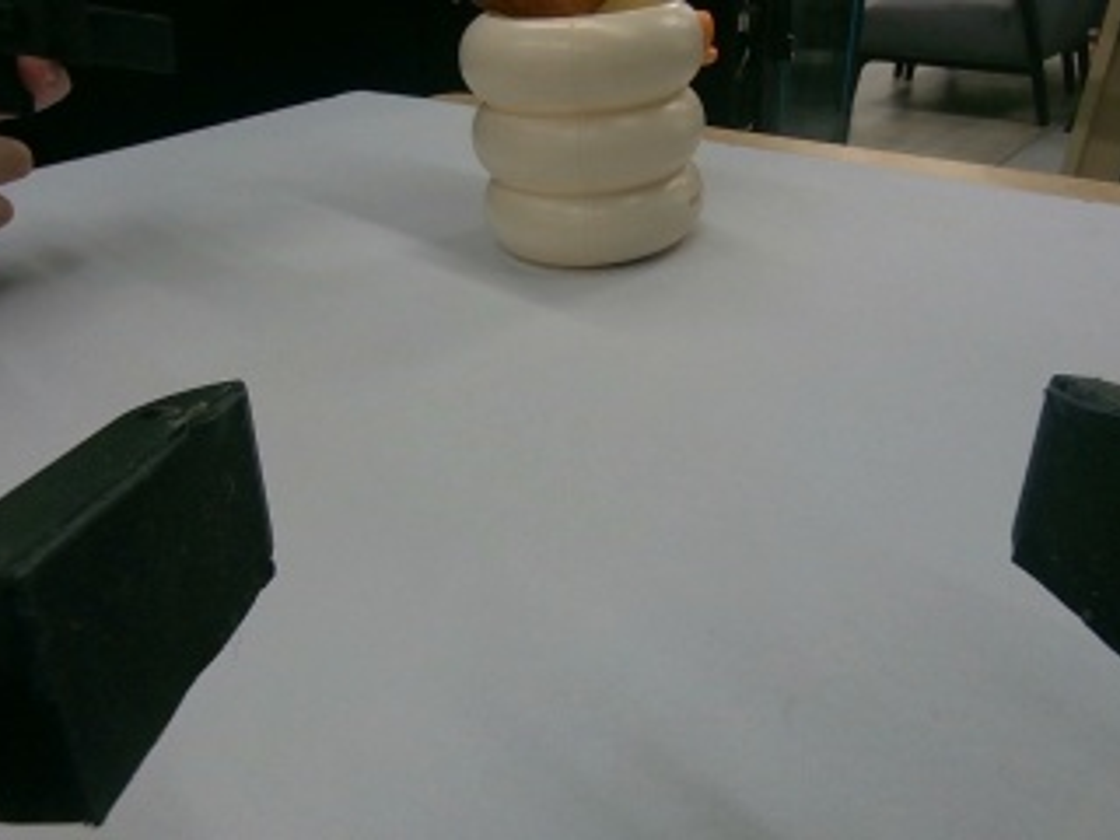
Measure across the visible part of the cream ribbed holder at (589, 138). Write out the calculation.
Physical size ≈ 9.6 cm
Edges: (474, 134), (701, 134)
Size in the image = 701 - 474 = 227 px
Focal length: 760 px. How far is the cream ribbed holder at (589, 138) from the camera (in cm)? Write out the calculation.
Depth = focal length · physical size / size in the image = 760 · 9.6 / 227 = 32.1 cm
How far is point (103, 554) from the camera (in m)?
0.062
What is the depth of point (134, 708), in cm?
6.5
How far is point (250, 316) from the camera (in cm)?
32.2
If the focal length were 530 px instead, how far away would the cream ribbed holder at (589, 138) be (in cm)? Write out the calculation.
Depth = focal length · physical size / size in the image = 530 · 9.6 / 227 = 22.4 cm
